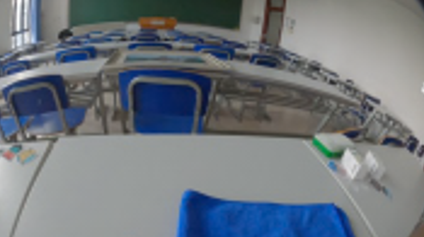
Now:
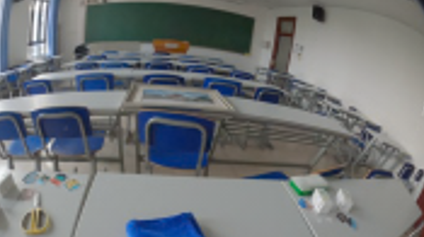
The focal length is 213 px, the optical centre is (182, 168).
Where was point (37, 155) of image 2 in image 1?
[14, 139]
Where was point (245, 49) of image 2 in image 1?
[235, 24]
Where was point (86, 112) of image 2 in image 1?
[60, 80]
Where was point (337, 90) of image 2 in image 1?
[332, 64]
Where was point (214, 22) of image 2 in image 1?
out of view
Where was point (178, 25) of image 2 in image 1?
[164, 3]
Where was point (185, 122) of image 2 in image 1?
[175, 79]
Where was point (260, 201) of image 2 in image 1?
[284, 164]
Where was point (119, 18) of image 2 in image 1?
out of view
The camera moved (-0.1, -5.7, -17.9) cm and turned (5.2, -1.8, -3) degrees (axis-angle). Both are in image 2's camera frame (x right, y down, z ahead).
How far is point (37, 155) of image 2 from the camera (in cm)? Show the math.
Same point in image 1: (14, 139)
Lens distortion: too large to triangulate
Depth ~ 124.3 cm
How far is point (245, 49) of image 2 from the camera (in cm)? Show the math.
Same point in image 1: (235, 24)
Lens distortion: too large to triangulate
Depth ~ 603.6 cm
